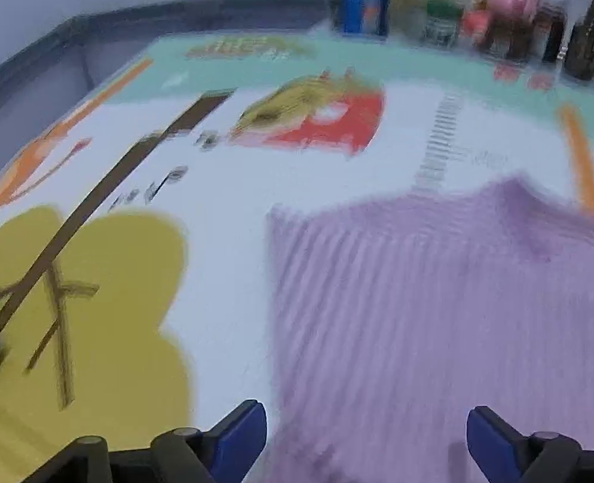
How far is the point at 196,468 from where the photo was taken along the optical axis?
7.8 cm

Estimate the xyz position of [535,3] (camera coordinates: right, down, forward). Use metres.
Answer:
(0.326, -0.365, 0.520)

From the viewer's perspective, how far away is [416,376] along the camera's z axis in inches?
7.04

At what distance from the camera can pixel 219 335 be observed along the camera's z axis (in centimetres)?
22.6

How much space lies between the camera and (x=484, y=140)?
375mm

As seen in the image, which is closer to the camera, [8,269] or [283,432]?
[283,432]

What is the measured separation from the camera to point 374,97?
44.4cm

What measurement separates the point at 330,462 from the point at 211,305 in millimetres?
116

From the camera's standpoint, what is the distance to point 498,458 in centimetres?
9.7

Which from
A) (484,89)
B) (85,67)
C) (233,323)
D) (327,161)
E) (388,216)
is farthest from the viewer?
(85,67)

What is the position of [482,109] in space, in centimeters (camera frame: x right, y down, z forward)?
(18.6, -14.2, 42.2)

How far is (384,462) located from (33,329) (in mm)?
224

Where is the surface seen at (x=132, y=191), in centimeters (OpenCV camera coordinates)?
(-13.0, -4.1, 33.4)

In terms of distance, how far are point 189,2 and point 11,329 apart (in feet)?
4.599

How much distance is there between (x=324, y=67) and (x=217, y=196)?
0.277m

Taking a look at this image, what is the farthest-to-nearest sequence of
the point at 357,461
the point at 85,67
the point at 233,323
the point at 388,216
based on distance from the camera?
the point at 85,67
the point at 388,216
the point at 233,323
the point at 357,461

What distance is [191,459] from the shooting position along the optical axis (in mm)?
82

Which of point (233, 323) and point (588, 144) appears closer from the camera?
point (233, 323)

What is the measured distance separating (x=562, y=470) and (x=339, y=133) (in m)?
0.355

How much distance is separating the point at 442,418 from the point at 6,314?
27.9cm

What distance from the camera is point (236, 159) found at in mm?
347

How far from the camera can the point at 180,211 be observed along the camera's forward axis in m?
0.307

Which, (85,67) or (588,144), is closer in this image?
(588,144)
